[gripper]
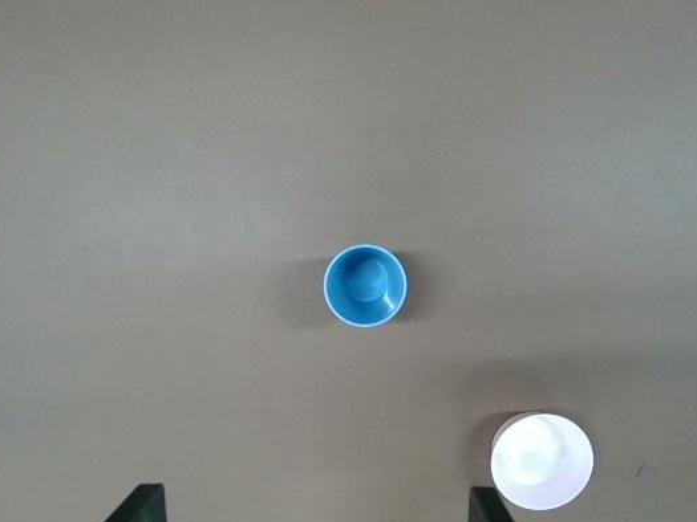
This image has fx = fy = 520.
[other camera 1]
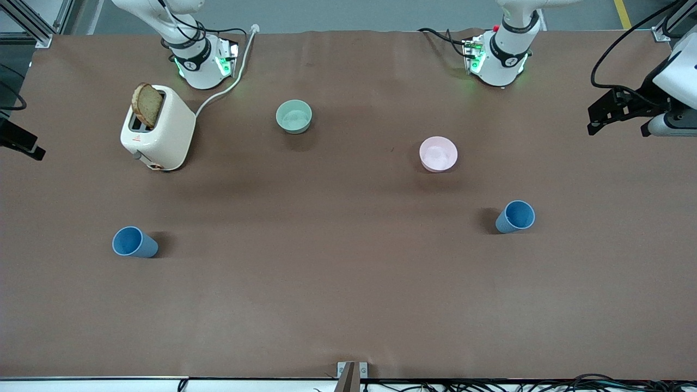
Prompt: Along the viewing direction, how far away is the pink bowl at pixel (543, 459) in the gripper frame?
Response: approximately 25 inches

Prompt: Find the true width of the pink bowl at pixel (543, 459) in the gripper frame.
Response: approximately 5 inches

